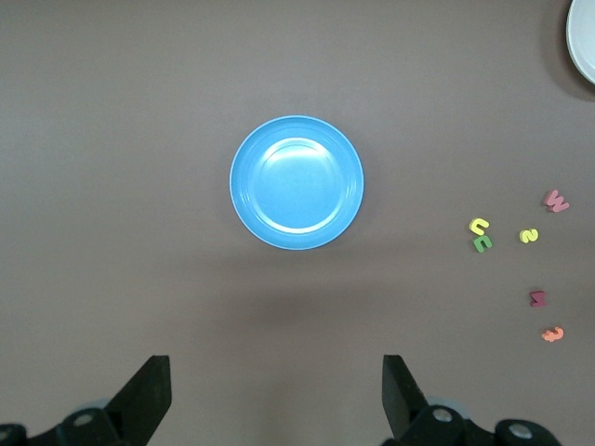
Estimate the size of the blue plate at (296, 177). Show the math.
Actual size ≈ 19.6 cm
Opposite edges: (296, 116), (296, 249)
Size in pixels = 249 - 116 = 133 px
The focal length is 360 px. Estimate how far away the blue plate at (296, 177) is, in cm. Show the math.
Depth = focal length · actual size / size in pixels = 360 · 19.6 / 133 = 53.1 cm
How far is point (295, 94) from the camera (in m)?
0.535
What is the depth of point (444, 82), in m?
0.529
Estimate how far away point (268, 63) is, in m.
0.529
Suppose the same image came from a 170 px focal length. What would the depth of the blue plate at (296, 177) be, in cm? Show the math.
Depth = focal length · actual size / size in pixels = 170 · 19.6 / 133 = 25.1 cm
